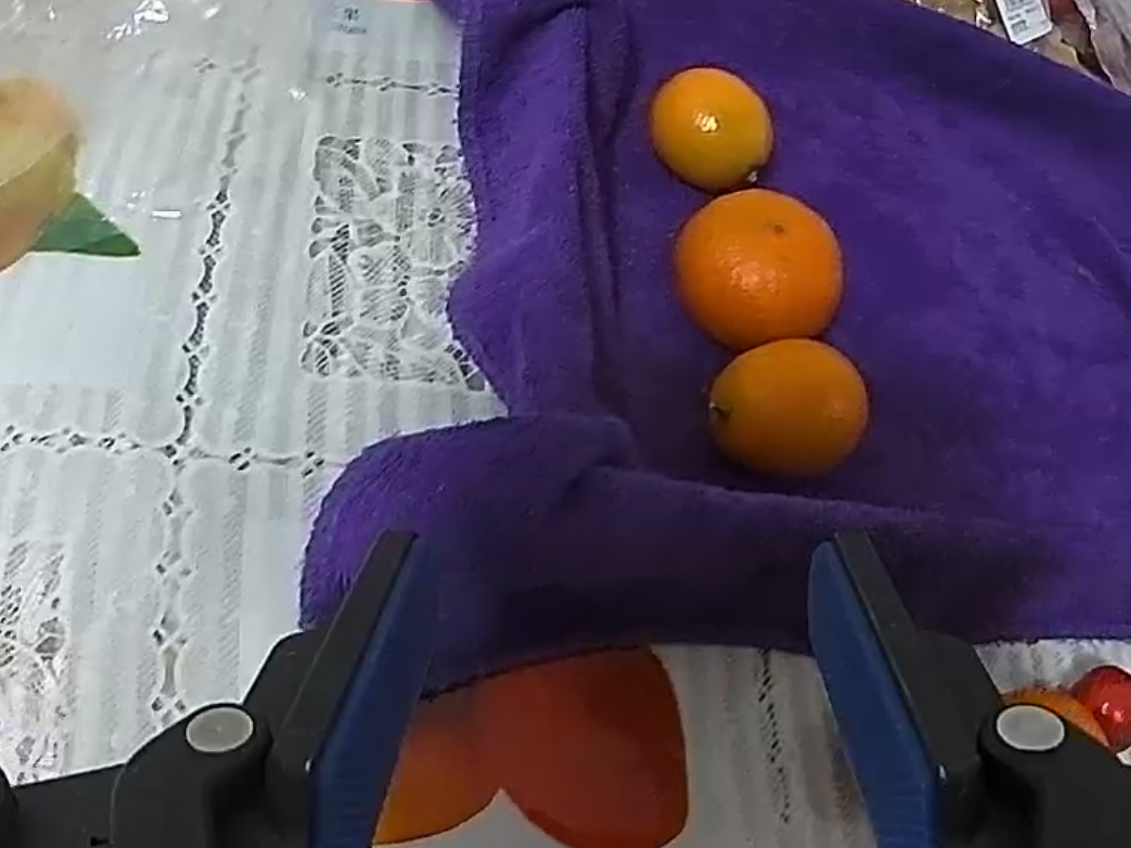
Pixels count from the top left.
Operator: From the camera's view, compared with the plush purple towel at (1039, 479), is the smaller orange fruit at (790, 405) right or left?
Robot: left
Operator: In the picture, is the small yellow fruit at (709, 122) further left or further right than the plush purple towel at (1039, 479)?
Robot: left
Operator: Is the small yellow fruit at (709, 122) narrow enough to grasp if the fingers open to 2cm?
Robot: no
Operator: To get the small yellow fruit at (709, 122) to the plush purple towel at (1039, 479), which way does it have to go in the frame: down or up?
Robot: down
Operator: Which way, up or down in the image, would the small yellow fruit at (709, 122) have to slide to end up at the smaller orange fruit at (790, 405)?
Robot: down
